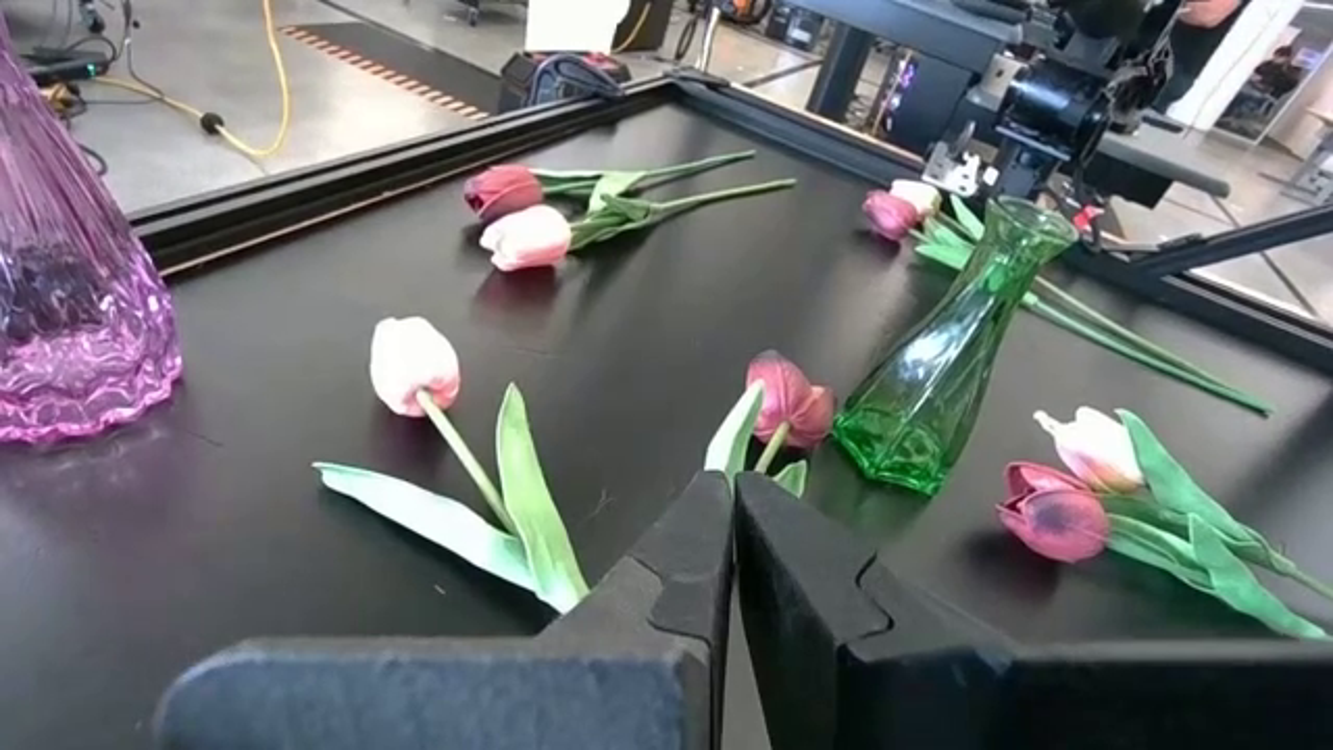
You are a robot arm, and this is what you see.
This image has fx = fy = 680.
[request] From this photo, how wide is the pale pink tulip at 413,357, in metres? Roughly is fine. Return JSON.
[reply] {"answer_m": 0.03}
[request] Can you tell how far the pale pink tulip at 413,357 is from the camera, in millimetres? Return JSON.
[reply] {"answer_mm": 254}
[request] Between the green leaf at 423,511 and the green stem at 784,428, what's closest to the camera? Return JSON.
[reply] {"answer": "green leaf"}
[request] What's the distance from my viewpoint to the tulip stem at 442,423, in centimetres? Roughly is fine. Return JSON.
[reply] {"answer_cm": 25}
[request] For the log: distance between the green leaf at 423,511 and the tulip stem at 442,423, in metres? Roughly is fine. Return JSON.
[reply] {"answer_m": 0.04}
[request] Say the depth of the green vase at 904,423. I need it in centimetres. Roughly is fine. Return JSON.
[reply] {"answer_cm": 30}
